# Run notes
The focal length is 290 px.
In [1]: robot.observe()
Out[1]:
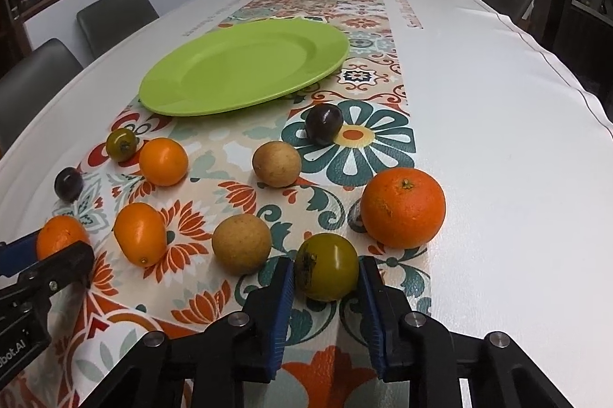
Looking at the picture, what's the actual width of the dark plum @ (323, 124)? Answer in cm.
2.5 centimetres
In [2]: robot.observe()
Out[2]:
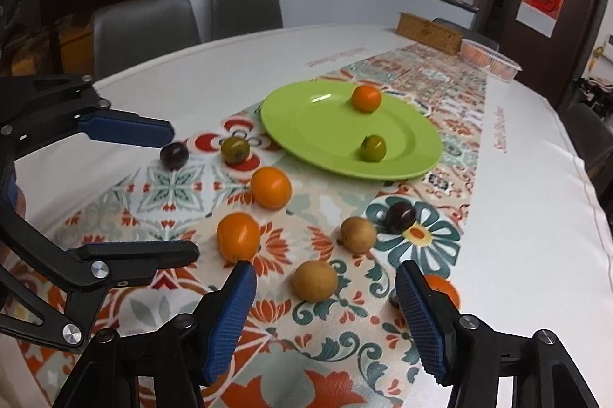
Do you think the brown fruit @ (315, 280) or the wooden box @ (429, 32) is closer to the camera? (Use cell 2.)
the brown fruit
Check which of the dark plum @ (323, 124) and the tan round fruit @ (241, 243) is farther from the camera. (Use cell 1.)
the dark plum
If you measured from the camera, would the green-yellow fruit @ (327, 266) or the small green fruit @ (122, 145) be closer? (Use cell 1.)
the green-yellow fruit
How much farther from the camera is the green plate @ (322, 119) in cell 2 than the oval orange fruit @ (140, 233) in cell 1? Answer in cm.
23.1 centimetres
